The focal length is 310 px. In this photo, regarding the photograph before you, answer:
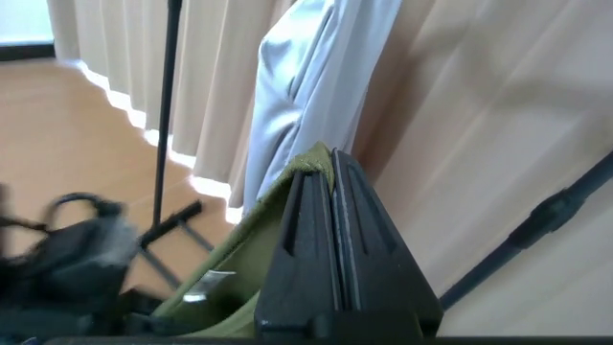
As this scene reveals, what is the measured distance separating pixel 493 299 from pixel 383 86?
559 millimetres

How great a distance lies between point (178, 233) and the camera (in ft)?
3.172

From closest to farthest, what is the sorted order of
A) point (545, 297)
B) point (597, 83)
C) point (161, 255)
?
point (597, 83)
point (545, 297)
point (161, 255)

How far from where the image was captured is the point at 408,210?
0.725 metres

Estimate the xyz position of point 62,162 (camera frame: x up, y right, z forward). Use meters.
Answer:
(0.033, -0.803, 1.019)

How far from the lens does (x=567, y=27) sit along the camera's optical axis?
450 mm

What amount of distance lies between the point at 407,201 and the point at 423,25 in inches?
14.58

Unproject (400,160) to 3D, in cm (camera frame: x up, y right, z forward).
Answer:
(2.6, 21.0, 67.7)

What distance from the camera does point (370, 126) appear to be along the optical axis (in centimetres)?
67.6

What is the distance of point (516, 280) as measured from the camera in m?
0.672

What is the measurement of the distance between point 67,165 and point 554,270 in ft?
4.493

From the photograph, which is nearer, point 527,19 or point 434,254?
point 527,19

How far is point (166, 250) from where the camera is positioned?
917 millimetres

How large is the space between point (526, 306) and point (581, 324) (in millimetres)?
97

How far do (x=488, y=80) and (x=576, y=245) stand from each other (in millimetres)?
363

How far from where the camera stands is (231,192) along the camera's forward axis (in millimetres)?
1032

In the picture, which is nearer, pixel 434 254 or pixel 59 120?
pixel 434 254

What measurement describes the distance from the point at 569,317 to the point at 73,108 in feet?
5.443

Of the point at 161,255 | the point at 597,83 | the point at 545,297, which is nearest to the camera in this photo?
the point at 597,83

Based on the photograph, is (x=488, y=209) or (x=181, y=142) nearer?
(x=488, y=209)

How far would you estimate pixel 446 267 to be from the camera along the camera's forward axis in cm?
74.5

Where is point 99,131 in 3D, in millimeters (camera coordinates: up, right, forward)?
(152, -770, 1153)

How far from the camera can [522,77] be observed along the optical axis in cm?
50.4
